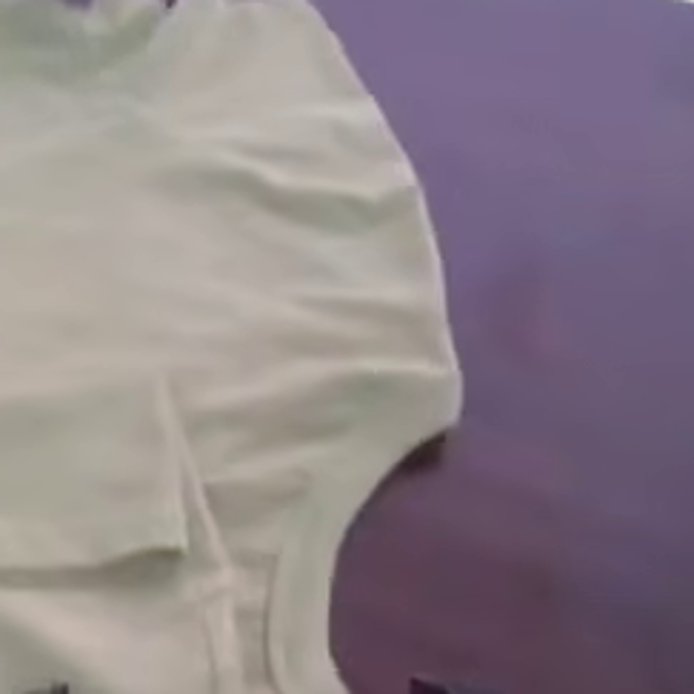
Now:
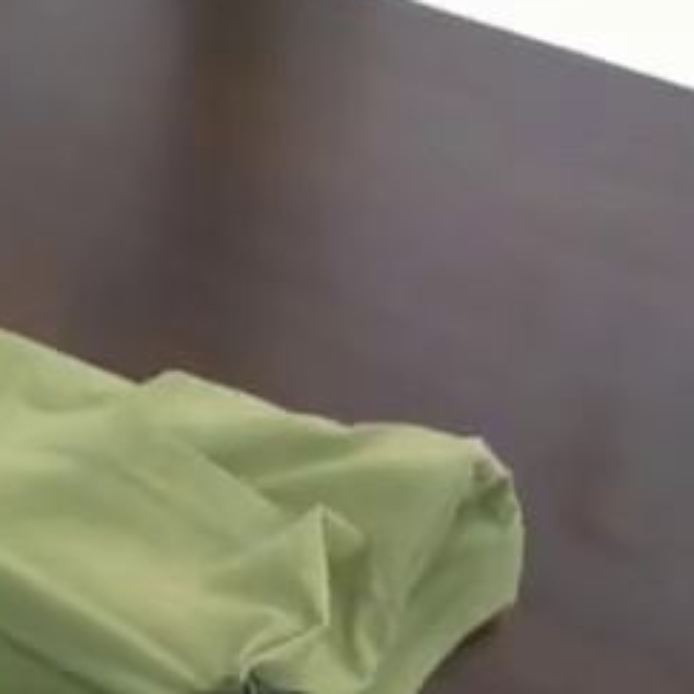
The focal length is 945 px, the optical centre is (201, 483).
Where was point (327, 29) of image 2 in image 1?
out of view
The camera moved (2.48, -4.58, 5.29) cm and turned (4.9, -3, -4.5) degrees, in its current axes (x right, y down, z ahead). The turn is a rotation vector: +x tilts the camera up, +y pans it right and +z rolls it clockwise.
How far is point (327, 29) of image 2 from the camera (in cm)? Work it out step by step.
Same point in image 1: out of view, so can't triangulate
Depth by eye ≈ 53.8 cm
